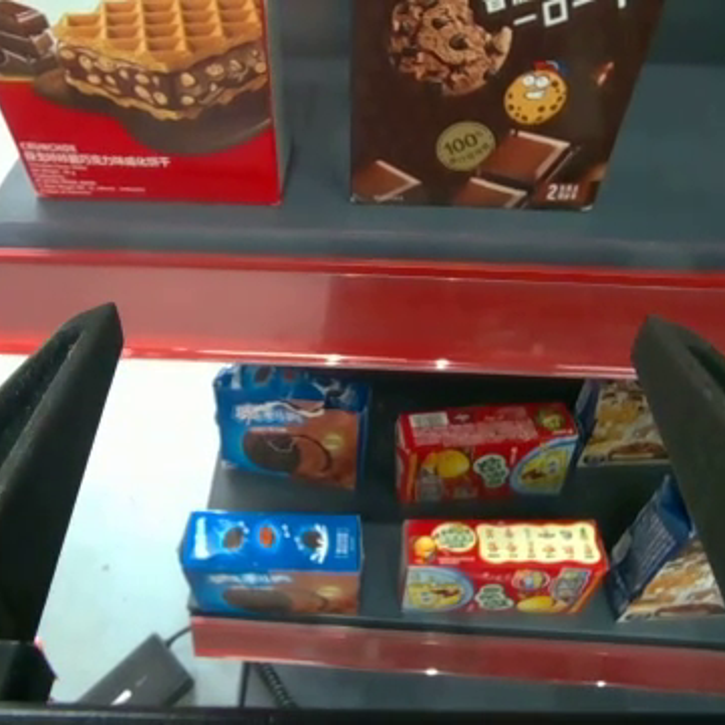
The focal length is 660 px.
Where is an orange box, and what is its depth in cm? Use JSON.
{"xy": [482, 564], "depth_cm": 49.8}
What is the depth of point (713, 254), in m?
0.235
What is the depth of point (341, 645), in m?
0.557
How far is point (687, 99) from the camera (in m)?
0.300
